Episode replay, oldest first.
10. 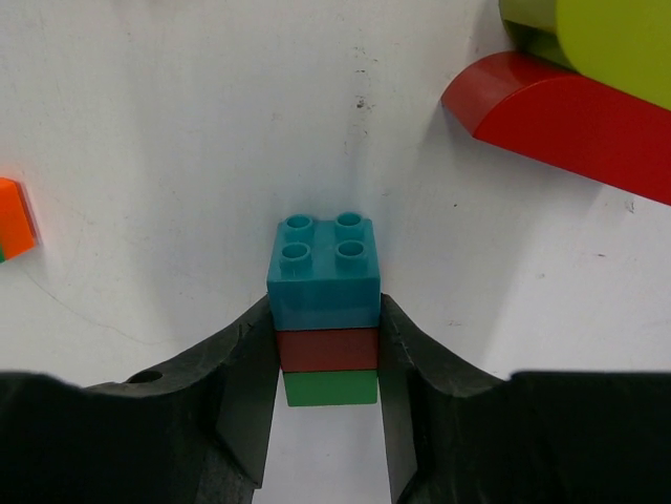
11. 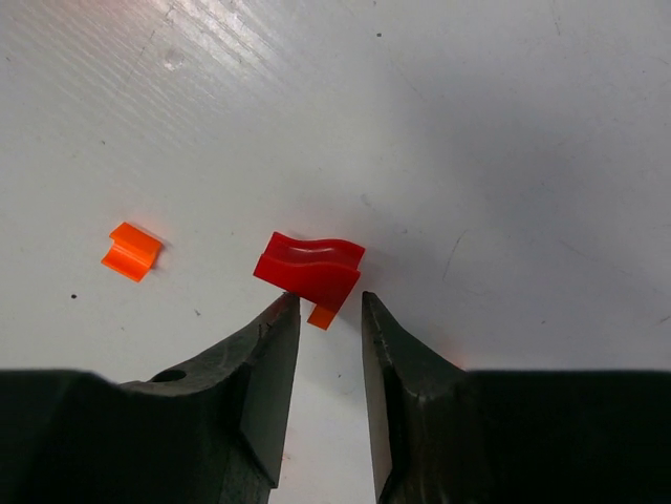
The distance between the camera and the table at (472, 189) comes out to 127 millimetres.
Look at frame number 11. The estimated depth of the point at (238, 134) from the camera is 128 millimetres.
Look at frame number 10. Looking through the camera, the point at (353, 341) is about 126 millimetres away.
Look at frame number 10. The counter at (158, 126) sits 119 millimetres from the camera.
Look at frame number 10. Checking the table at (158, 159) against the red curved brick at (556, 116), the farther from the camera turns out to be the table.
